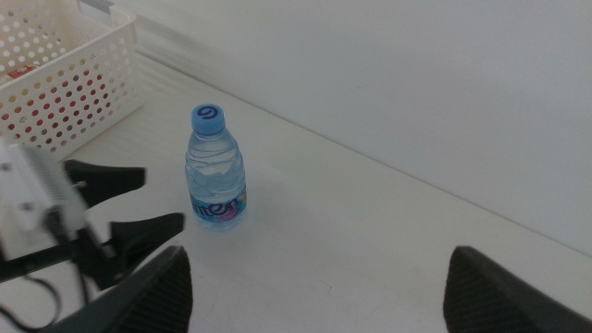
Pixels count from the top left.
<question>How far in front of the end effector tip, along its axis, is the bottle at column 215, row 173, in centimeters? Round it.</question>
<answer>31 cm</answer>
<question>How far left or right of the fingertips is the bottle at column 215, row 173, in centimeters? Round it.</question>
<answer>left by 9 cm</answer>
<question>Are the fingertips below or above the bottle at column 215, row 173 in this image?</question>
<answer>below</answer>
